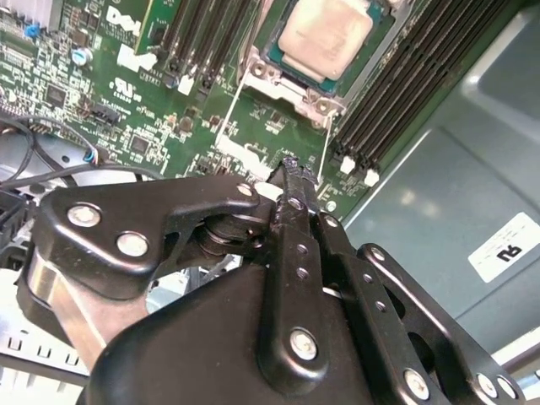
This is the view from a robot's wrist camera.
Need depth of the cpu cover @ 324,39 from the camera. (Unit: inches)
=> about 7.4 in
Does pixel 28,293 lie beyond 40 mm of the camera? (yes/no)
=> yes
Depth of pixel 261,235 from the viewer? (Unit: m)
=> about 0.113 m
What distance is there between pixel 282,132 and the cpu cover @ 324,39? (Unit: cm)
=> about 6.4 cm
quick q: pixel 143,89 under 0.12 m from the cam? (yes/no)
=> no
